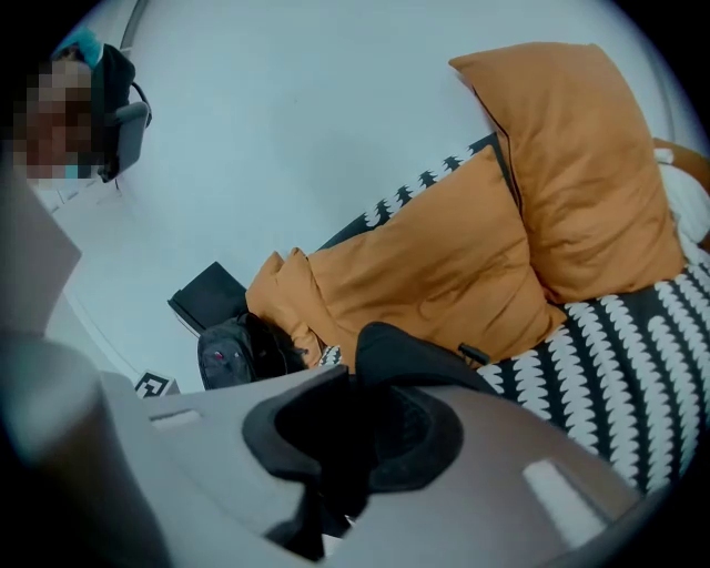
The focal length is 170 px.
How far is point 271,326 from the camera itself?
0.720 m

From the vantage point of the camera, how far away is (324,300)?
0.529m

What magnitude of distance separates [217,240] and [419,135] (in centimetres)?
116.7

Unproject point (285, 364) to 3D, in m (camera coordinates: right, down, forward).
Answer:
(-0.267, 0.310, 0.585)

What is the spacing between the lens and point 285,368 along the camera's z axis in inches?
22.71

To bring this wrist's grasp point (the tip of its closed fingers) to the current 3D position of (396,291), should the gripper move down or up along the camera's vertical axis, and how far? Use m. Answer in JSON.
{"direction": "up", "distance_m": 0.039}

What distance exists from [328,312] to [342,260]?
22.1 cm

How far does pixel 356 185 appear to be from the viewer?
1.573 ft

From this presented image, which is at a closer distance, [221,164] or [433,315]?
[433,315]

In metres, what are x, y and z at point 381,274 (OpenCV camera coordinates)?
(0.056, -0.021, 0.351)

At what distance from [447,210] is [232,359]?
77.9 cm

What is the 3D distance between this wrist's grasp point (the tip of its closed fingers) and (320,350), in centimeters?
63.2

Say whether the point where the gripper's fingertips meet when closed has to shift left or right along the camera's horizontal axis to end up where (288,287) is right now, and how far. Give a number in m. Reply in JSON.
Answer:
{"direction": "left", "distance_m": 0.245}

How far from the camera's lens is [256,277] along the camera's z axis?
775mm

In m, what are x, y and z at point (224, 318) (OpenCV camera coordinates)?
(-0.879, 0.234, 0.954)

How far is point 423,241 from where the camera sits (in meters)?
0.300

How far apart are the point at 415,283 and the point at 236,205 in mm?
849

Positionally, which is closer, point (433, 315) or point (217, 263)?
point (433, 315)

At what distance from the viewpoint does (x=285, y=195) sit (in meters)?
0.570

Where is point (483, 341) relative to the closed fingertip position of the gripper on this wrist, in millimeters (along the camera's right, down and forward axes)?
(232, 46, 136)

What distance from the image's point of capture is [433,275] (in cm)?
29.9

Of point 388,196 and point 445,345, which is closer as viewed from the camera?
point 445,345

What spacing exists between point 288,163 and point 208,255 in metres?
1.044

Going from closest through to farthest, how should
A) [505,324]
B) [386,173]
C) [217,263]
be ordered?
1. [505,324]
2. [386,173]
3. [217,263]

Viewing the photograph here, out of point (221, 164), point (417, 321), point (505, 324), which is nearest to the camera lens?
point (505, 324)

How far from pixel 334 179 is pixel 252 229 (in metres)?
0.502

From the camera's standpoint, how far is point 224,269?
41.44 inches
